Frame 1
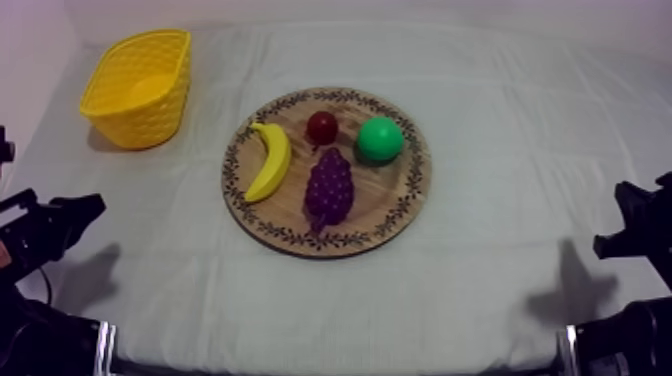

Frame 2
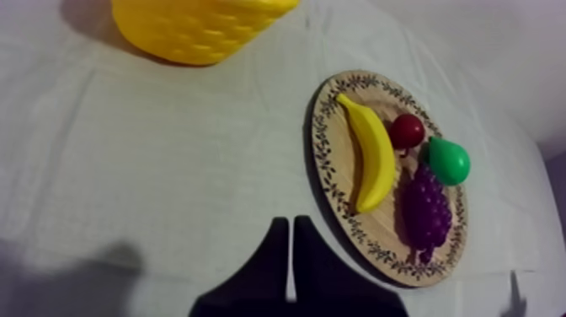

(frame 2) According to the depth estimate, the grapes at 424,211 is 37 centimeters from the camera.
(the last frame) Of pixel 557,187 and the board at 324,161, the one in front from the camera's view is the board at 324,161.
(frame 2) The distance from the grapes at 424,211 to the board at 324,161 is 14 centimeters.
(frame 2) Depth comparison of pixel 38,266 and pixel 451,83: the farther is pixel 451,83.
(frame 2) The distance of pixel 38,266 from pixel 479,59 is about 102 centimeters.
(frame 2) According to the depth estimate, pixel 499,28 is 67 centimeters from the camera.
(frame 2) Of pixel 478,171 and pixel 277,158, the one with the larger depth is pixel 478,171.
